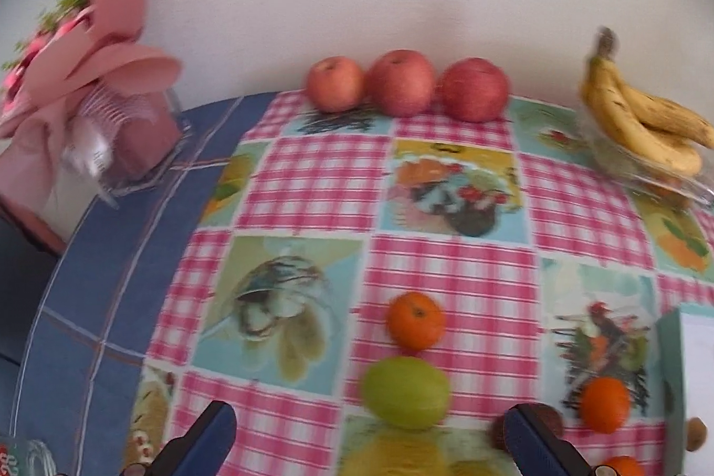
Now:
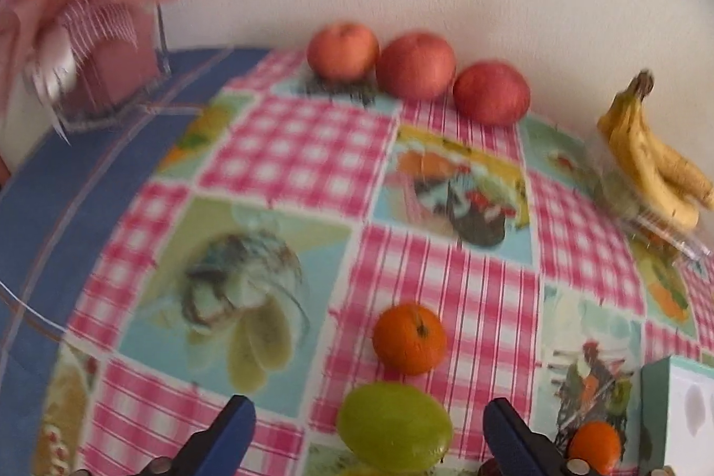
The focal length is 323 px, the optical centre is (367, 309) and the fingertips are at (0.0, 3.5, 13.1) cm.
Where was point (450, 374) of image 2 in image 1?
[459, 349]
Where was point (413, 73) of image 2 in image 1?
[396, 92]
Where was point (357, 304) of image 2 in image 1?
[372, 301]
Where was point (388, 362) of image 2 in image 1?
[399, 343]
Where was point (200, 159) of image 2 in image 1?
[234, 206]
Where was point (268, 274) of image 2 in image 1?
[300, 289]
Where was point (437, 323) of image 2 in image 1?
[435, 307]
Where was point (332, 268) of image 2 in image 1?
[350, 276]
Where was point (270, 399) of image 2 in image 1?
[311, 384]
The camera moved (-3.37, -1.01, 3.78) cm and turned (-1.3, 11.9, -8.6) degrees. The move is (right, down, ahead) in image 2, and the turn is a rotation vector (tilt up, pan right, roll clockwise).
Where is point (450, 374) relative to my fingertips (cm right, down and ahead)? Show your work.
In image 1: (459, 349)
Lens distortion: small
With the camera's turn undone = (459, 349) rotated by (1.3, -11.9, 8.6) degrees = (384, 348)
Disparity in x = 384 − 450 = -66 px
Pixels from centre = 384 − 367 = 17 px
Depth = (focal length × move right − pixels from centre × move ahead) ÷ disparity = (323 × (-3.37) − 17 × 3.78) ÷ (-66) = (-1088.51 − 64.26) ÷ (-66) = -1152.77 ÷ (-66) = 17.5 cm
Right of the camera ≈ 4.6 cm
Down from the camera ≈ 3.7 cm
From the fingertips = (right, down, depth) − fingertips = (4.6, 3.7, 17.5) − (0.0, 3.5, 13.1) = (4.6, 0.2, 4.4) cm
Between the fingers? no
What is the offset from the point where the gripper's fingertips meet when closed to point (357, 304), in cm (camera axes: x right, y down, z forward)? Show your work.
In image 1: (372, 301)
Lens distortion: small
With the camera's turn undone = (372, 301) rotated by (1.3, -11.9, 8.6) degrees = (306, 289)
Disparity in x = 306 − 357 = -51 px
Pixels from centre = 306 − 367 = -61 px
Depth = (focal length × move right − pixels from centre × move ahead) ÷ disparity = (323 × (-3.37) − (-61) × 3.78) ÷ (-51) = (-1088.51 − (-230.58)) ÷ (-51) = -857.93 ÷ (-51) = 16.8 cm
Right of the camera = (x − centre x) × depth ÷ focal length = (357 − 367) × 16.8 ÷ 323 = -0.5 cm
Down from the camera = (y − centre y) × depth ÷ focal length = (304 − 309) × 16.8 ÷ 323 = -0.3 cm
From the fingertips = (right, down, depth) − fingertips = (-0.5, -0.3, 16.8) − (0.0, 3.5, 13.1) = (-0.5, -3.8, 3.7) cm
Between the fingers? no
